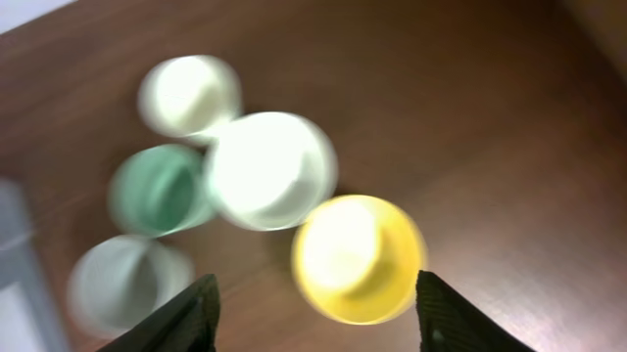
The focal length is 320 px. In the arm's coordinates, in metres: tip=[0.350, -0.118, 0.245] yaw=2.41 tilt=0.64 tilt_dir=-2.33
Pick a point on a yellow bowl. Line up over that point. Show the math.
Yellow bowl: pixel (360, 248)
Spot straight below the gripper: (307, 256)
Error right in the image ~ 0.057 m
Error up in the image ~ 0.008 m
Image right, in the arm's axes = (cos(yaw), sin(yaw)) = (cos(2.41), sin(2.41)) = (-0.744, 0.668)
Image up, in the arm's axes = (-sin(yaw), cos(yaw)) = (-0.668, -0.744)
Move = error right * image right + error up * image up = 0.057 * (-0.744, 0.668) + 0.008 * (-0.668, -0.744) = (-0.048, 0.032) m
New position = tip + move = (0.350, -0.118) + (-0.048, 0.032) = (0.302, -0.086) m
Length of the move = sqrt((-0.048)**2 + 0.032**2) = 0.058 m
Lined up before moving (within 0.02 m)? 0.058 >= 0.02, so no
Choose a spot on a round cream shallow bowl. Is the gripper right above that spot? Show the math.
Round cream shallow bowl: pixel (190, 96)
Spot straight below the gripper: (307, 256)
Error right in the image ~ -0.120 m
Error up in the image ~ 0.159 m
Image right, in the arm's axes = (cos(yaw), sin(yaw)) = (cos(2.41), sin(2.41)) = (-0.744, 0.668)
Image up, in the arm's axes = (-sin(yaw), cos(yaw)) = (-0.668, -0.744)
Move = error right * image right + error up * image up = -0.120 * (-0.744, 0.668) + 0.159 * (-0.668, -0.744) = (-0.017, -0.198) m
New position = tip + move = (0.350, -0.118) + (-0.017, -0.198) = (0.333, -0.316) m
Length of the move = sqrt((-0.017)**2 + (-0.198)**2) = 0.199 m
Lined up (within 0.02 m)? 0.199 >= 0.02, so no
